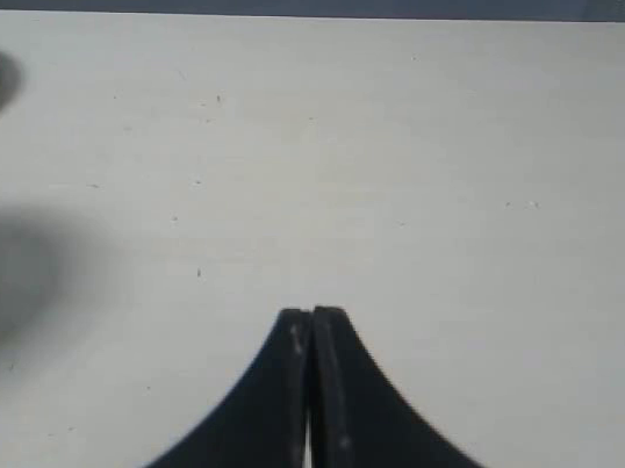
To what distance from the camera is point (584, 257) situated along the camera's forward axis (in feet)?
1.205

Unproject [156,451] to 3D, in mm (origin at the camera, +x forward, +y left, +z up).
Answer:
(270, 71, -98)

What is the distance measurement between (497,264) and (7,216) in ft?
1.041

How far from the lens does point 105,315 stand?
0.323 meters

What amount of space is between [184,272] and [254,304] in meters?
0.050

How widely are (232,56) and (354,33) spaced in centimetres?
13.7

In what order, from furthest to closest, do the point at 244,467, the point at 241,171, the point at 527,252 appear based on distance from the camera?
the point at 241,171, the point at 527,252, the point at 244,467

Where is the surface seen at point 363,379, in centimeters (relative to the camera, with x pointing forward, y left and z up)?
(8.9, -0.8, -2.2)

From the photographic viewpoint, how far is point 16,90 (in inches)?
19.47

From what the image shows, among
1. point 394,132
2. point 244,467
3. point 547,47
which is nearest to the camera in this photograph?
point 244,467

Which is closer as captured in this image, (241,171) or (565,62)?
(241,171)

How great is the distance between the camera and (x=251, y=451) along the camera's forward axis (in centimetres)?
7.0

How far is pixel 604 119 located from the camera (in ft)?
1.589

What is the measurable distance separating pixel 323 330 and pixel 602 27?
2.135ft

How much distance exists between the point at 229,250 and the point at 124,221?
75 millimetres

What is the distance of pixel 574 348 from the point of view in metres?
0.317

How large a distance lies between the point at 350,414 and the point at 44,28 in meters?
0.621

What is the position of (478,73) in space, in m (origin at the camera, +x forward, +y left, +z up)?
(0.538, -0.158, 0.153)

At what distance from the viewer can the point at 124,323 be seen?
320 mm

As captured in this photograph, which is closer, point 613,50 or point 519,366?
point 519,366

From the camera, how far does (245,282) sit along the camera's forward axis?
0.343 meters

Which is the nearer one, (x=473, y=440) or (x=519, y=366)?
(x=473, y=440)

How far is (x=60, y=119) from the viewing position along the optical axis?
0.463 metres
